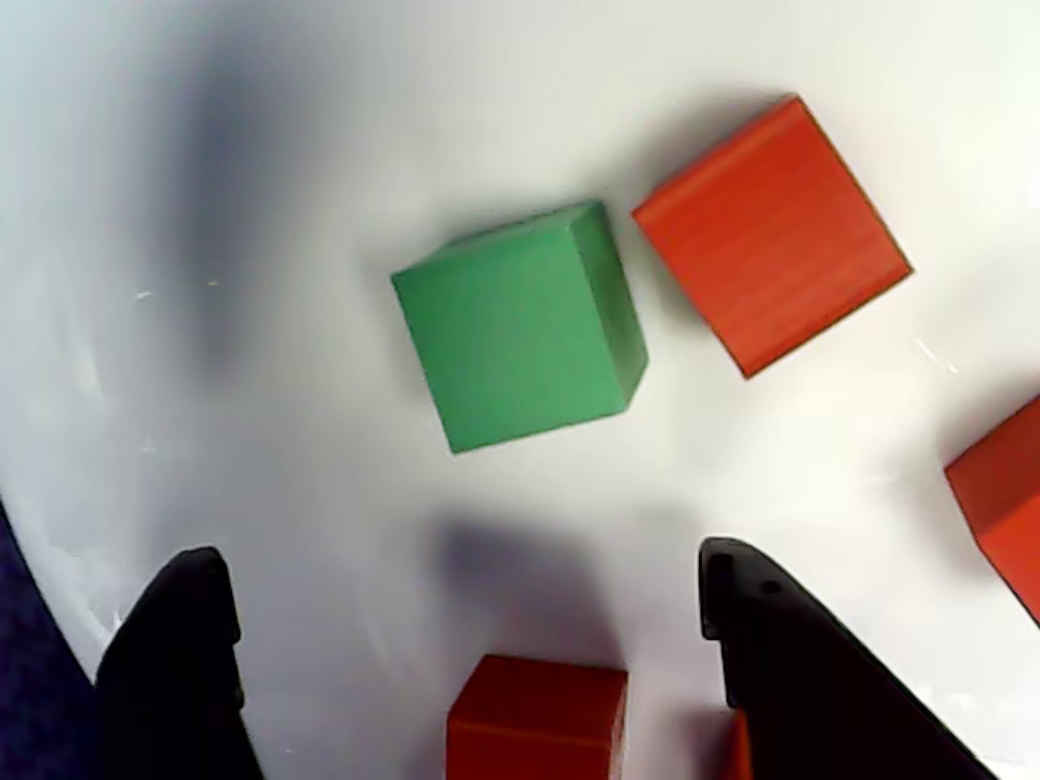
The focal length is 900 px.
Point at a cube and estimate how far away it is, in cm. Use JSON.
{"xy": [528, 342], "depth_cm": 9.4}
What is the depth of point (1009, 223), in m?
0.097
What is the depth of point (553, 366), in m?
0.094
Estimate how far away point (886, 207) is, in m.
0.100
